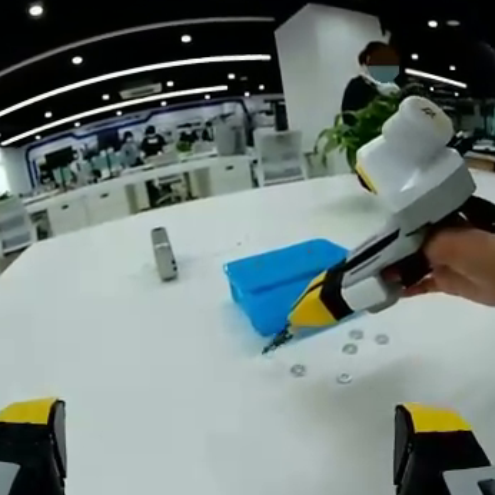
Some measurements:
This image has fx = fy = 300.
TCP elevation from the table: 0.124 metres.
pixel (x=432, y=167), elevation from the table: 0.198 metres.
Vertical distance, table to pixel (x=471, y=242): 0.152 metres.
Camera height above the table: 0.223 metres.
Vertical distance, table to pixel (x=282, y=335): 0.000 metres.
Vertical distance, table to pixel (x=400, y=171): 0.195 metres.
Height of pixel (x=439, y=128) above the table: 0.223 metres.
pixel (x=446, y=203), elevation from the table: 0.177 metres.
